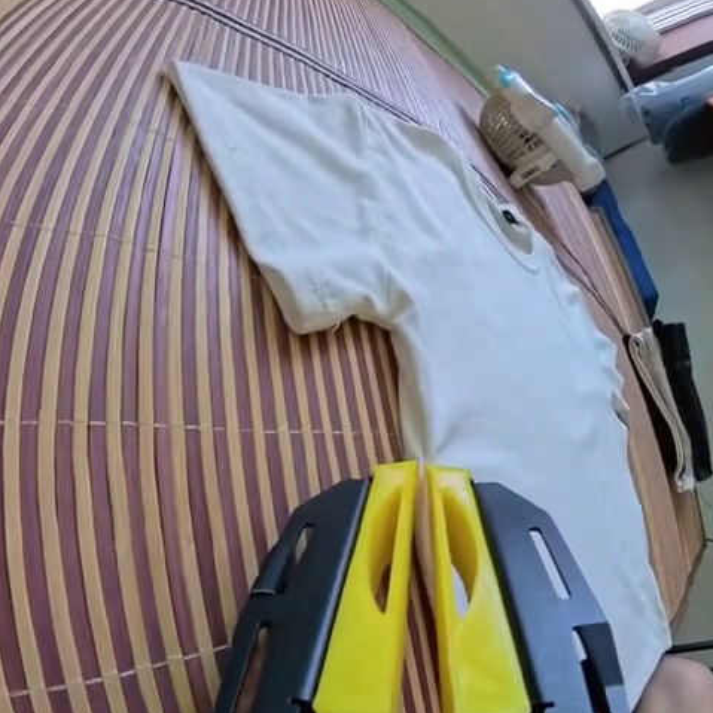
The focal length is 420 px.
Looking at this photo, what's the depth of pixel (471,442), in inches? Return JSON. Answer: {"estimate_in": 10.3}
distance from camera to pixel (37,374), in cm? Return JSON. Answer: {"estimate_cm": 12.1}
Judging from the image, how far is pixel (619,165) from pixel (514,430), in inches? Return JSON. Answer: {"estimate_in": 84.1}
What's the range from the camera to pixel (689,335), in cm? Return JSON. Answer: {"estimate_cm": 142.1}
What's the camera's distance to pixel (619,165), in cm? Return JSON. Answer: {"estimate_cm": 177.9}
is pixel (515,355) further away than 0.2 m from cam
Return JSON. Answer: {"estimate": true}
